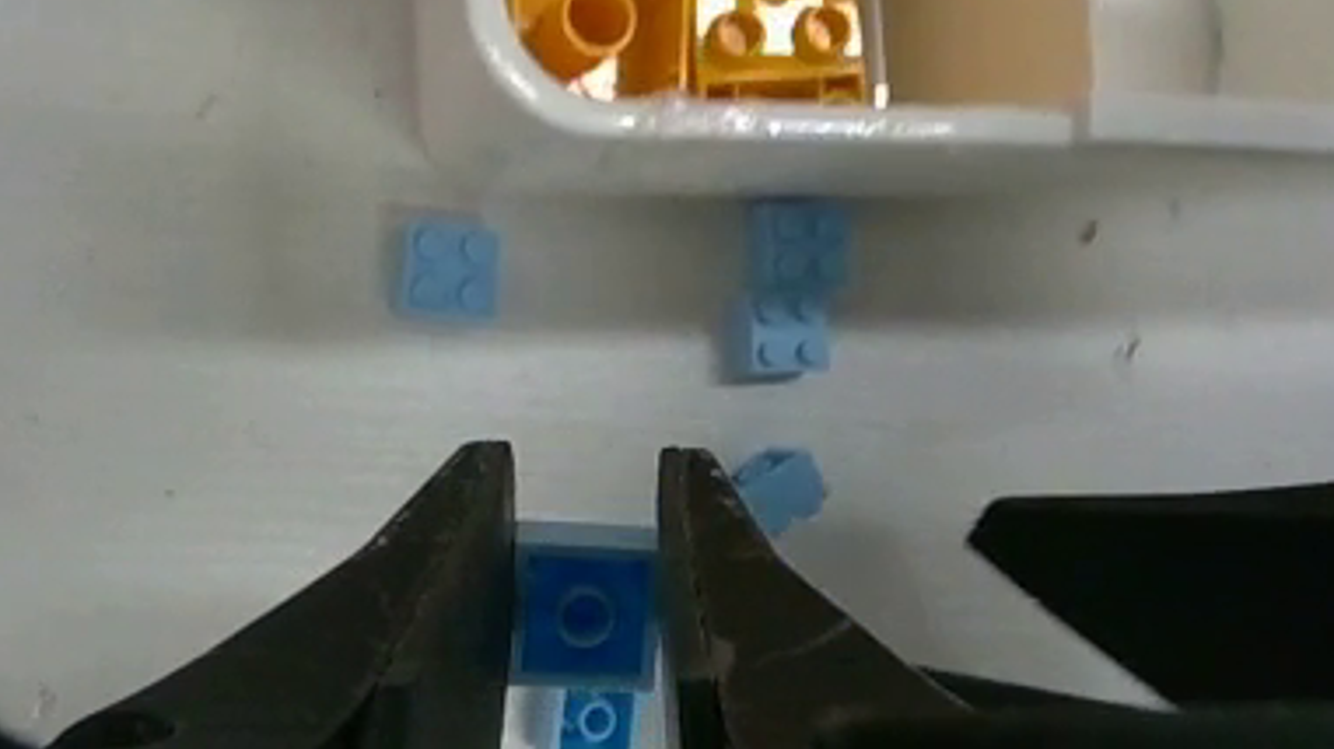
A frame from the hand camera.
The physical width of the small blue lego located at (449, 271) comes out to 1.7 cm.
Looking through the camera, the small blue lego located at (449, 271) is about 23.4 cm away.
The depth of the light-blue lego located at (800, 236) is 25.8 cm.
